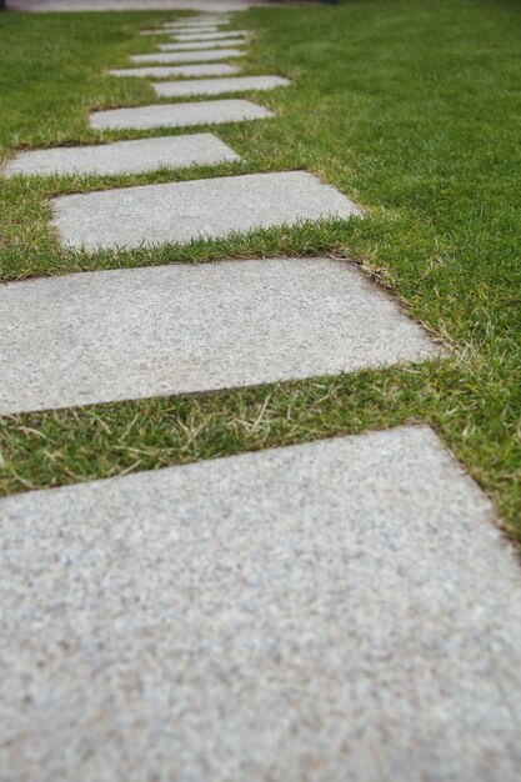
Q1. What is the longest dimension of the concrete stepping stone at (195,209)?
A1. Maybe 1.9 ft.

Q2. distance from camera to the concrete stepping stone at (195,209)?
A2. It's roughly 7.8 ft from the lens.

